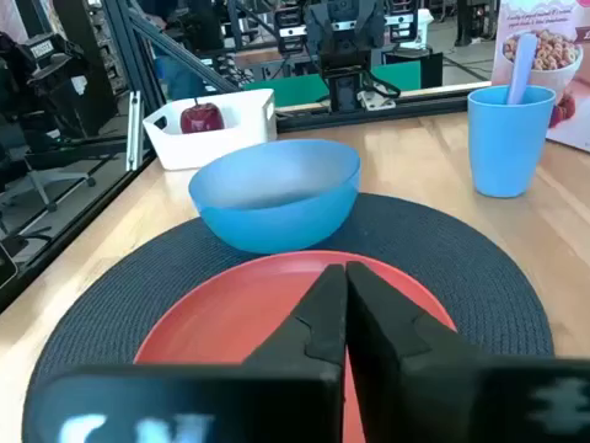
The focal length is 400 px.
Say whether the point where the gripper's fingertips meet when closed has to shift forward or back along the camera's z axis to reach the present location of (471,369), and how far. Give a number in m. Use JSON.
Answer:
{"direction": "back", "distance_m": 0.068}

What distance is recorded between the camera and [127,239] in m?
0.466

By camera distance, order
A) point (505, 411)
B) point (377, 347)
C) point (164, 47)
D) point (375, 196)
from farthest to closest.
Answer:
point (164, 47), point (375, 196), point (377, 347), point (505, 411)

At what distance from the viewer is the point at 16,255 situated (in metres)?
0.450

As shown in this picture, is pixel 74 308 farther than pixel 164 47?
No

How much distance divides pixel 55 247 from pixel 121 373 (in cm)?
50.1

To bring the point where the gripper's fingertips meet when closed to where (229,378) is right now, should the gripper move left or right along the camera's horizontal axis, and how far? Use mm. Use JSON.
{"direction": "left", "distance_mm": 17}

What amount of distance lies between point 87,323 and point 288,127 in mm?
500

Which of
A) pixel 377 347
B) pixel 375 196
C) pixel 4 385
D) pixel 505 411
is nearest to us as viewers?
pixel 505 411

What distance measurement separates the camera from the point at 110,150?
2.640 ft

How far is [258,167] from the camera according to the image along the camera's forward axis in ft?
1.527

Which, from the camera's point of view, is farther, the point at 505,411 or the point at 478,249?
the point at 478,249

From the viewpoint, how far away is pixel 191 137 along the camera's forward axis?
2.002ft

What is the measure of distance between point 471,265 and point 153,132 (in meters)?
0.493

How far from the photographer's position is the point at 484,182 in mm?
424

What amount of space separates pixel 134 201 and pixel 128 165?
0.137 metres

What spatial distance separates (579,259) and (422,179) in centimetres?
19.9

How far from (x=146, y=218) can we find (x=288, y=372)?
509 millimetres

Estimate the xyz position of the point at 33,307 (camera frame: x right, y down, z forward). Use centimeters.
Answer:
(-24.8, 8.1, 37.8)

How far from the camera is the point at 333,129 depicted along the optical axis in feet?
2.313

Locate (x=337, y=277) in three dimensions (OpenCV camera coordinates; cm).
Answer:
(1.0, 1.3, 9.5)

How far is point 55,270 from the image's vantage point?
0.430 m

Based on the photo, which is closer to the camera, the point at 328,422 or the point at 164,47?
the point at 328,422

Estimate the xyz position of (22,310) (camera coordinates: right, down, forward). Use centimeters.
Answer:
(-25.7, 8.4, 37.5)

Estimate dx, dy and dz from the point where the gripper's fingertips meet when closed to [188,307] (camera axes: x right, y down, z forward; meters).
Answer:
(-0.089, 0.044, 0.184)

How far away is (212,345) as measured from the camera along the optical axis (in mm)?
279

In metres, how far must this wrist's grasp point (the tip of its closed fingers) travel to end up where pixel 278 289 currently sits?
0.213
